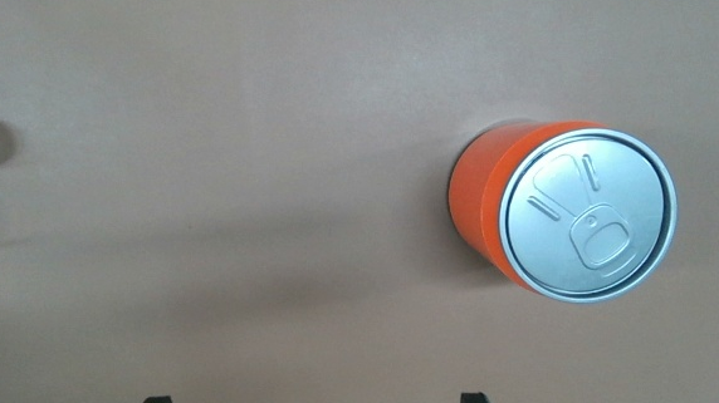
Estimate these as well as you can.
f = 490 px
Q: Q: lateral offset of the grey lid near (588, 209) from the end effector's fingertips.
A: 23.5 cm to the right
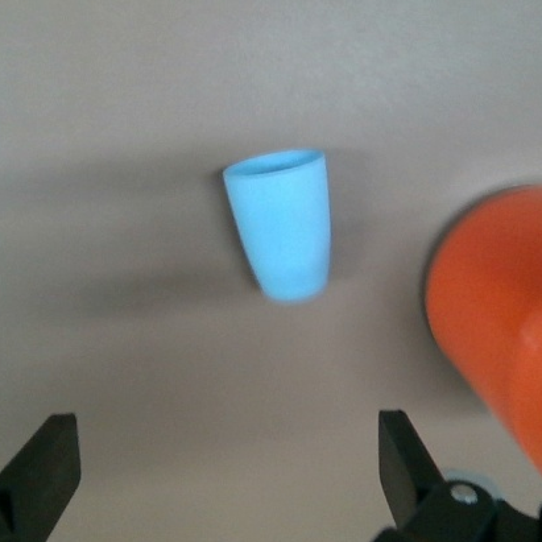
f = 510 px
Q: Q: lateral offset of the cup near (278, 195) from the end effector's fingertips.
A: 2.4 cm to the right
